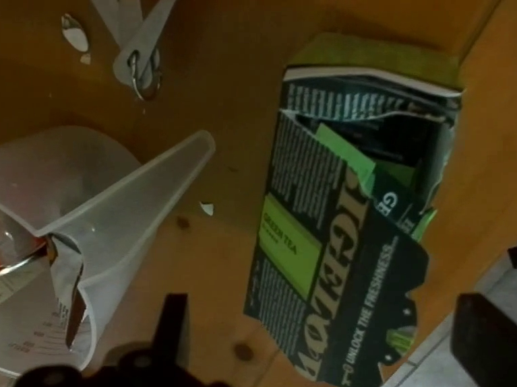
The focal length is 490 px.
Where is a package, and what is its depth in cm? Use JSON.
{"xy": [370, 105], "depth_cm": 19.1}
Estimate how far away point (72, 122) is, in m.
0.34
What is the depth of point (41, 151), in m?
0.29
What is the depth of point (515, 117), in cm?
25.6
